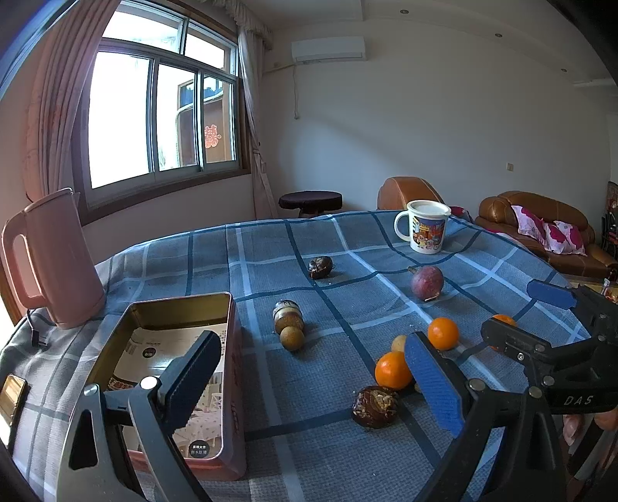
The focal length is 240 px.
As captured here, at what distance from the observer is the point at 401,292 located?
1.083 feet

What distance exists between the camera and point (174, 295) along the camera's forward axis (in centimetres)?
35.1

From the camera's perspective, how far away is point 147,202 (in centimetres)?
112.5

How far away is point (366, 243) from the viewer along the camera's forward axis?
49.7cm

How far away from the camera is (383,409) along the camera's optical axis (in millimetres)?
152

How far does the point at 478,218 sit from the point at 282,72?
2755mm

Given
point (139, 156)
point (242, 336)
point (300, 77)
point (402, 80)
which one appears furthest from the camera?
point (300, 77)

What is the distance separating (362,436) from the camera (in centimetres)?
14.8

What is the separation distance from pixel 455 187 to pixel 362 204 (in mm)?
1118

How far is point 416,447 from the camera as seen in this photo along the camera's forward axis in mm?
131

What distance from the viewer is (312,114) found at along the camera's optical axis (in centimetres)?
221.9

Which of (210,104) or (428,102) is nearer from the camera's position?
(210,104)

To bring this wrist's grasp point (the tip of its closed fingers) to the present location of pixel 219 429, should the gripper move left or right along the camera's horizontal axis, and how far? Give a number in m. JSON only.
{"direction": "left", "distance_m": 0.076}

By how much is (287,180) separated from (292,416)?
270.9 cm

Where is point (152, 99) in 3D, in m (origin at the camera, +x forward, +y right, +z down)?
(0.975, -1.020, -1.076)

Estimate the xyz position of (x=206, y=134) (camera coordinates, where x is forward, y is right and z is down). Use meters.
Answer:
(1.728, -0.935, -1.178)

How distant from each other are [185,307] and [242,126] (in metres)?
2.41

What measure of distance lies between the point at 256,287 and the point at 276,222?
0.19 meters

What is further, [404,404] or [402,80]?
[402,80]

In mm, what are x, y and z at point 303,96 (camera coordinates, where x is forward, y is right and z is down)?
(2135, -81, -1872)

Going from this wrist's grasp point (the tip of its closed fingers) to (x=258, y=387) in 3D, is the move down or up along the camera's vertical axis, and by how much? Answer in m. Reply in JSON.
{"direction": "down", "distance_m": 0.078}

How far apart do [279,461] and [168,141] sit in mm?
1856

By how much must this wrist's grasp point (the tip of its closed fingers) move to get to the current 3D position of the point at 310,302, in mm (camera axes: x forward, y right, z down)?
(192, 0, 14)

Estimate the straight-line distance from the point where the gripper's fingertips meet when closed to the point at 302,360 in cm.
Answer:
11.7

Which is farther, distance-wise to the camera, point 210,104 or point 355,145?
point 355,145

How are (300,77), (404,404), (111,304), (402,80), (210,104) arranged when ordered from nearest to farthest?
(404,404) < (111,304) < (210,104) < (402,80) < (300,77)

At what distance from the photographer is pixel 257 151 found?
2.27 m
